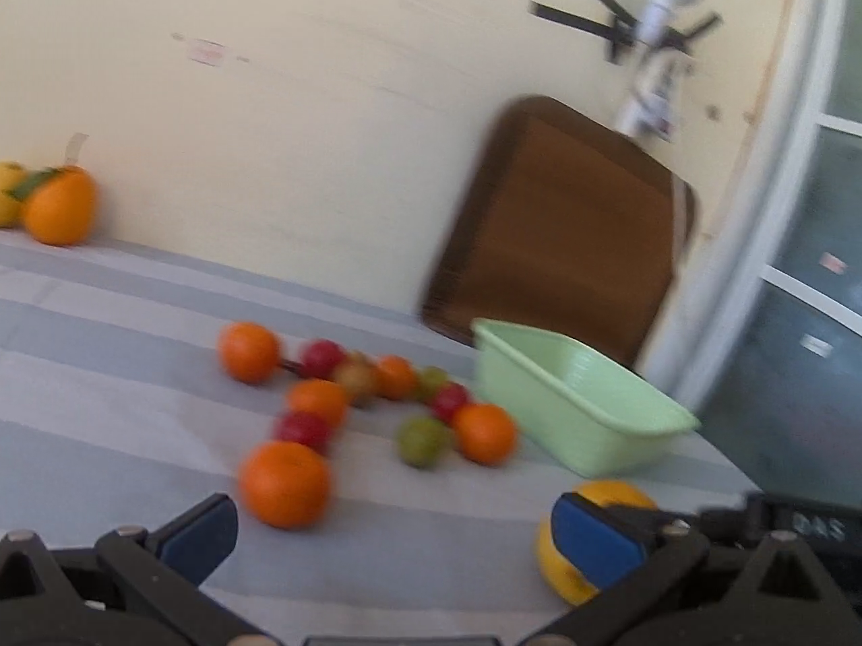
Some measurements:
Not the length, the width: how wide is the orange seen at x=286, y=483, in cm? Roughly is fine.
4 centimetres.
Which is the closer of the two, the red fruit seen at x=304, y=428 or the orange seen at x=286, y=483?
The orange.
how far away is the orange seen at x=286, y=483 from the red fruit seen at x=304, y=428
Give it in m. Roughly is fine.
0.05 metres.
